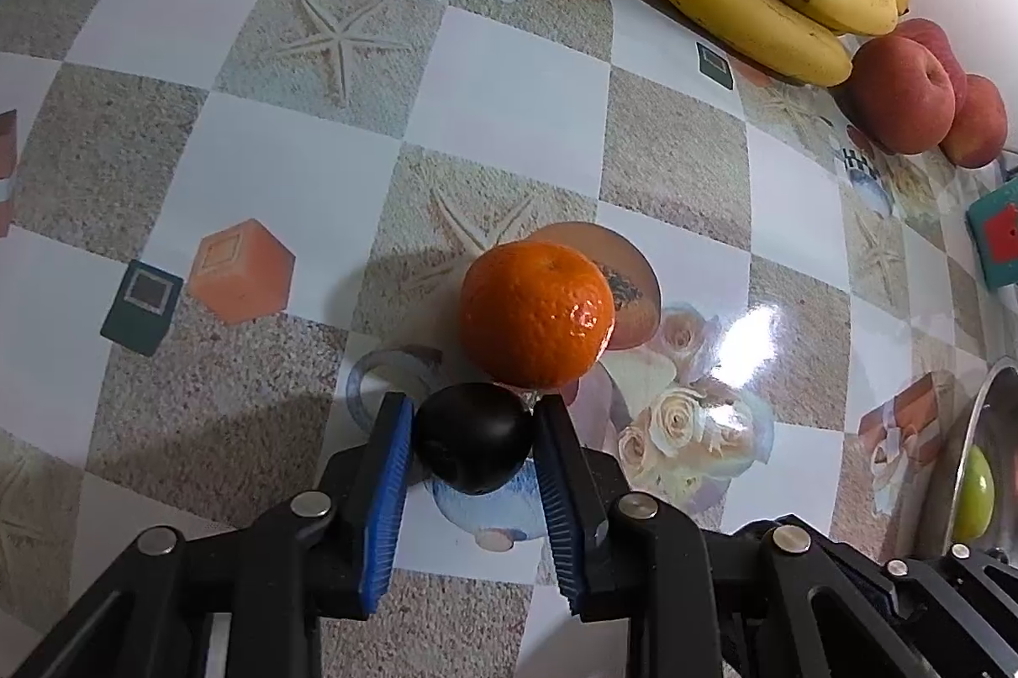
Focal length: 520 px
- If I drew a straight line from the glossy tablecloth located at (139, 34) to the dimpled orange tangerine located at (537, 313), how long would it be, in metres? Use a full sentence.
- The real-world distance between the glossy tablecloth located at (139, 34) and the dimpled orange tangerine located at (537, 313) is approximately 0.167 m.
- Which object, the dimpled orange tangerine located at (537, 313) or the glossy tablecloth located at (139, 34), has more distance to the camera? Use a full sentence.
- When the dimpled orange tangerine located at (537, 313) and the glossy tablecloth located at (139, 34) are compared by camera distance, the farther is the glossy tablecloth.
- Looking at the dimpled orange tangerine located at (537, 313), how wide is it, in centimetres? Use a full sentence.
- The dimpled orange tangerine located at (537, 313) has a width of 3.8 cm.
